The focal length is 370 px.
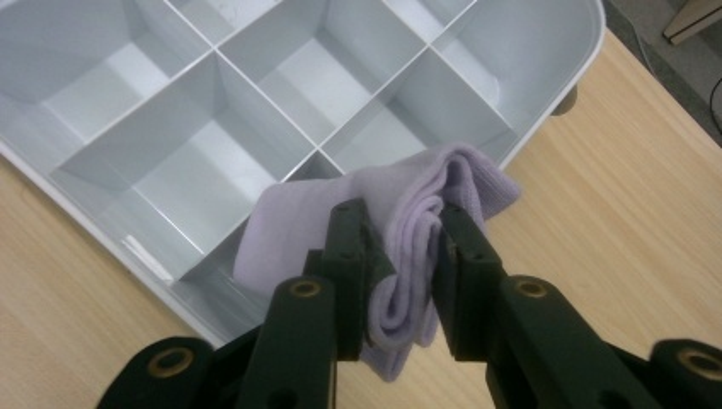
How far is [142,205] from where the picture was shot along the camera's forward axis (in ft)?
0.613

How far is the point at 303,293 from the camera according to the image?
65 mm

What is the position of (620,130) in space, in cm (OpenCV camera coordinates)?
(19.1, -5.4, 27.0)

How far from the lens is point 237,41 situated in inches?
6.53

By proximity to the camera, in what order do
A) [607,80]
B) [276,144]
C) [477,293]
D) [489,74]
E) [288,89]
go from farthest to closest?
[607,80] > [489,74] > [288,89] > [276,144] > [477,293]

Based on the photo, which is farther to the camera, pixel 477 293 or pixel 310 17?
pixel 310 17

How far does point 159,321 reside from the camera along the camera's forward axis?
7.29 inches

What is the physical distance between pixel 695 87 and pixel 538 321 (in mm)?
1552

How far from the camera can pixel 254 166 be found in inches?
8.06

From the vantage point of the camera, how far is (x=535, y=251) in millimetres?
238

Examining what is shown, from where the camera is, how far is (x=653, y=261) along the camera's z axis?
0.844ft

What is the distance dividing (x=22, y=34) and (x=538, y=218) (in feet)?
0.935

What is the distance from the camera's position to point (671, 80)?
45.03 inches

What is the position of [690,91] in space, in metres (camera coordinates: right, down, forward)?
(1.033, -0.354, 1.151)

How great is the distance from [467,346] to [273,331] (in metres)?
0.040

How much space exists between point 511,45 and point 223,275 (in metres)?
0.214

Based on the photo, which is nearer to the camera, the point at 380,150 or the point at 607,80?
the point at 380,150
